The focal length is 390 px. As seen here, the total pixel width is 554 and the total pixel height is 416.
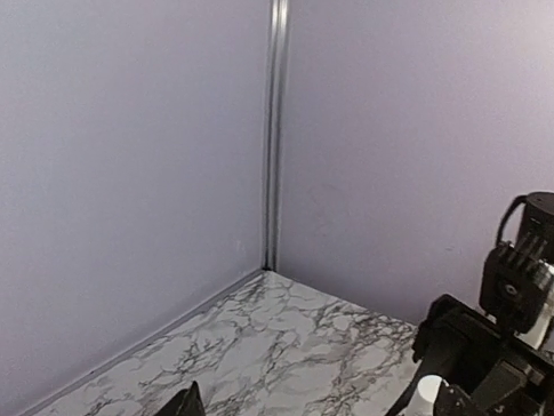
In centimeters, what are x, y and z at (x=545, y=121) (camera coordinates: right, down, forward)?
(47.2, -15.5, 55.6)

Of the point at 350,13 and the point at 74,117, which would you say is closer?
the point at 74,117

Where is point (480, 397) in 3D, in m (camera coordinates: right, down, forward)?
(0.108, 0.104, 0.172)

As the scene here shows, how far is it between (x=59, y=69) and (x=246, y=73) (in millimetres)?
421

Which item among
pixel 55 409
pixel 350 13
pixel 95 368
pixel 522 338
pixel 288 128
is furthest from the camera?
pixel 288 128

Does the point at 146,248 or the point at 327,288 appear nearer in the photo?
the point at 146,248

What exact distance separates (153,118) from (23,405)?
0.563m

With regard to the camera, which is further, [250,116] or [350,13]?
[250,116]

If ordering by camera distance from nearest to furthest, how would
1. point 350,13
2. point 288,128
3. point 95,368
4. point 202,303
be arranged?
point 95,368
point 350,13
point 202,303
point 288,128

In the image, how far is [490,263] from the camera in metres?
0.167

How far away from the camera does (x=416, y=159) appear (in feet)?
2.410

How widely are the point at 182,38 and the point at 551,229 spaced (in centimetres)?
65.5

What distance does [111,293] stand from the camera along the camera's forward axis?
0.658 m

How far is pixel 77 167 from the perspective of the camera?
55.6 cm

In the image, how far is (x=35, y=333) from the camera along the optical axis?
53.8 cm

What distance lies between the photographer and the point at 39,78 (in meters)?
0.468

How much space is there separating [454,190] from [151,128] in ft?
1.913

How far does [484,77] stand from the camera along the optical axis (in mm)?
604

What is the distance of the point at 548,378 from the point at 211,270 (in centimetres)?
76.3

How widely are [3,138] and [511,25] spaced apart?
0.836m

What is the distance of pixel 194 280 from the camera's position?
0.835 meters

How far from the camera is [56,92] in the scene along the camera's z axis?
49.6 centimetres

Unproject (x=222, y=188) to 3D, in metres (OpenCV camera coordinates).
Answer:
(-0.121, -0.044, 0.845)
